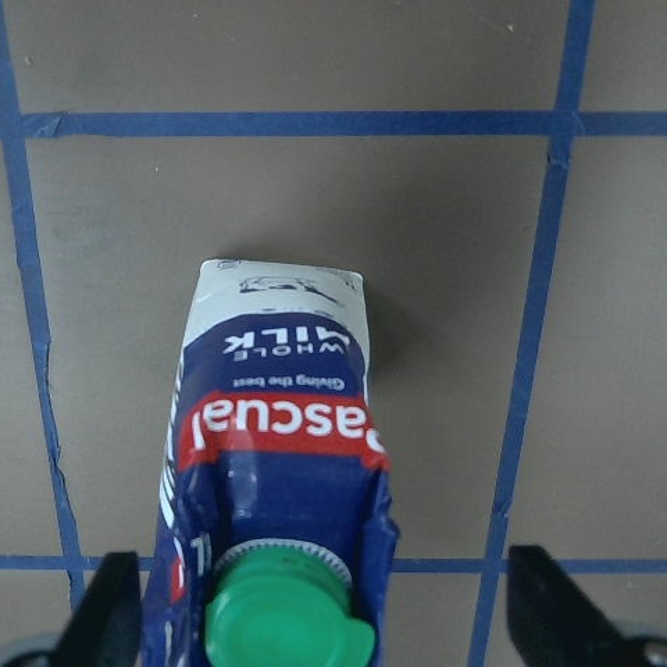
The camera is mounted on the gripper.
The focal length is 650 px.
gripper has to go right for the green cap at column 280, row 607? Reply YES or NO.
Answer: NO
